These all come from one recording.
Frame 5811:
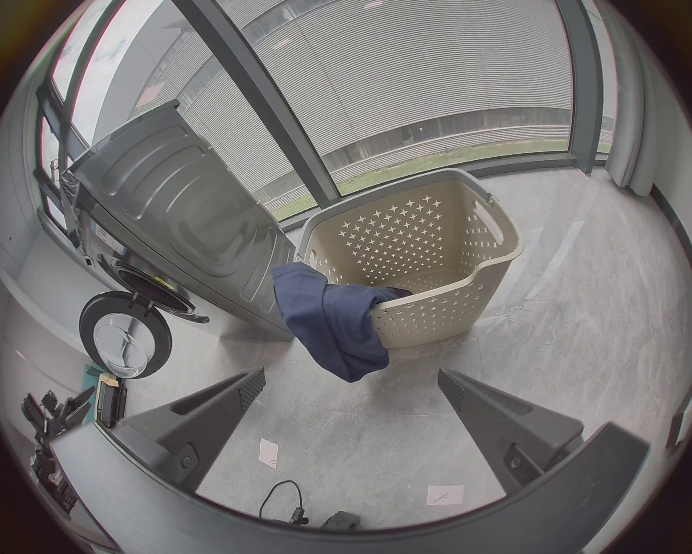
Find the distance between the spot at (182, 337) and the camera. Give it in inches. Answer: 43 inches or so.
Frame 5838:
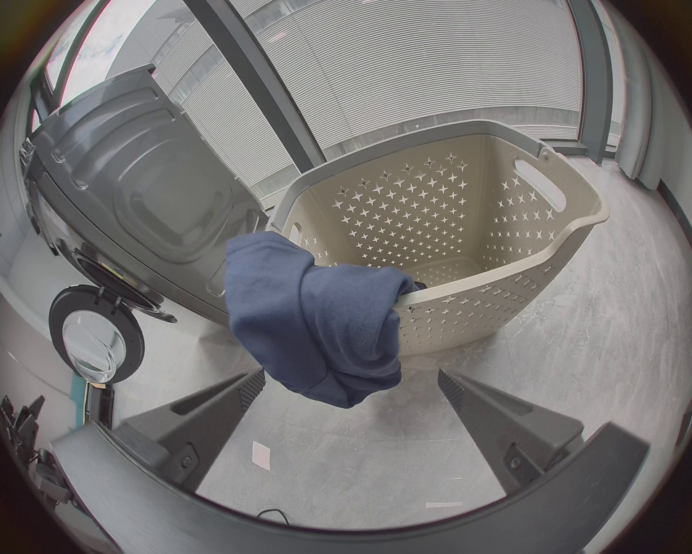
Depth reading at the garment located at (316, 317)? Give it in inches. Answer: Maybe 5 inches.
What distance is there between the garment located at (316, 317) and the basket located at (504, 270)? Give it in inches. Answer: I'd say 6 inches.
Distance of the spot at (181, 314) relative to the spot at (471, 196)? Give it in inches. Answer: Estimated: 28 inches.
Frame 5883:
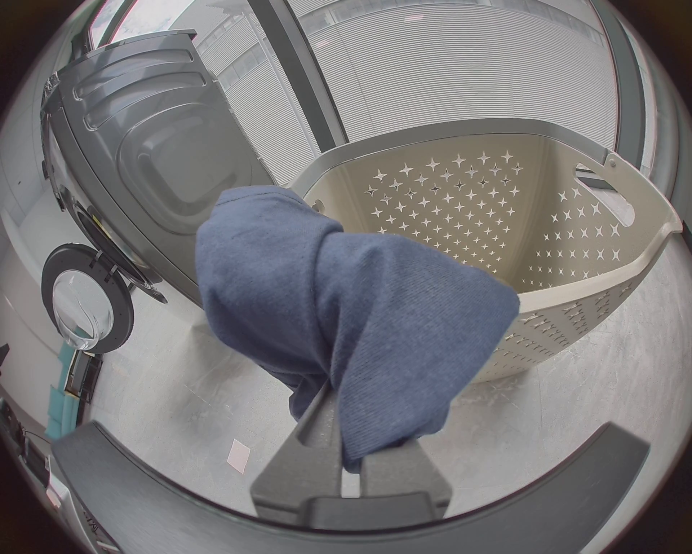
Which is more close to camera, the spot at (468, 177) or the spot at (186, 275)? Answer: The spot at (468, 177) is closest.
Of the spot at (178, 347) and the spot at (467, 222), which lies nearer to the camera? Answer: It's the spot at (467, 222).
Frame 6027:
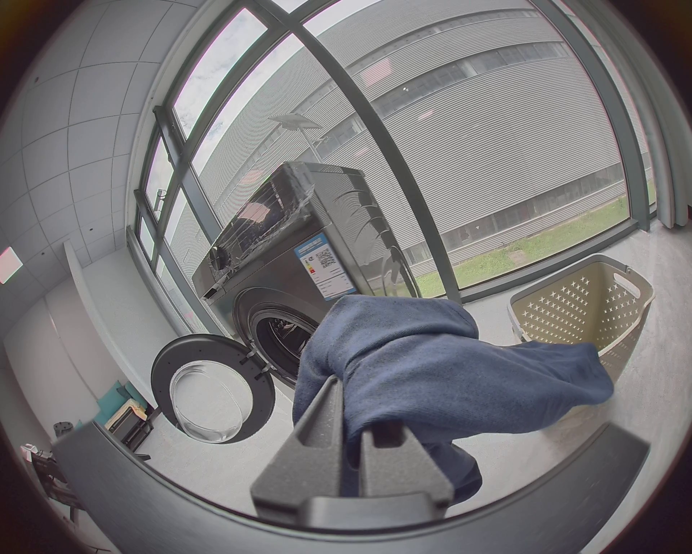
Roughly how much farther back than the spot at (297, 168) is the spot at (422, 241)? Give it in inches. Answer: 27 inches farther.
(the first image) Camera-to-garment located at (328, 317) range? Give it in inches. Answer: It's about 10 inches away.
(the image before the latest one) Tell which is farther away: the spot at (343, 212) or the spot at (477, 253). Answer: Farther: the spot at (477, 253)
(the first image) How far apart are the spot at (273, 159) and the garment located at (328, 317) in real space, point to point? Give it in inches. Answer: They're about 37 inches apart.
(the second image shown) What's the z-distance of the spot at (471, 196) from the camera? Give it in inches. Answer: Estimated at 12 inches.
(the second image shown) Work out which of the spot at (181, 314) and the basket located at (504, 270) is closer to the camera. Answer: The basket located at (504, 270) is nearer.
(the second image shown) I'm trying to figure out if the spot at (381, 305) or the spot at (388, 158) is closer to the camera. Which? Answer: The spot at (381, 305), it seems.
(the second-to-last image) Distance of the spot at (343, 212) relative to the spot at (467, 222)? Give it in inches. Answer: Looks like 9 inches.
